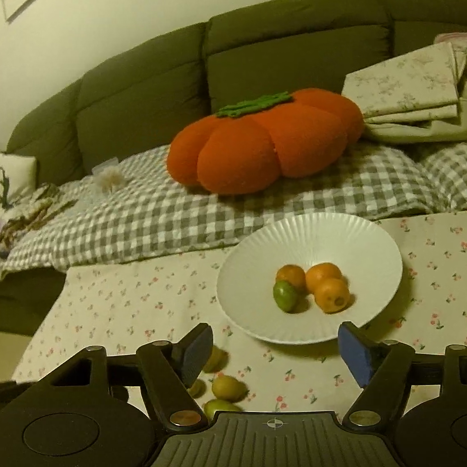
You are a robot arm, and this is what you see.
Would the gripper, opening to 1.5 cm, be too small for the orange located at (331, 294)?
Yes
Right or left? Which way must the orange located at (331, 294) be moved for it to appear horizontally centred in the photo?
left
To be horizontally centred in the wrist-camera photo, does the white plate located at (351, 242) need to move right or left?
left
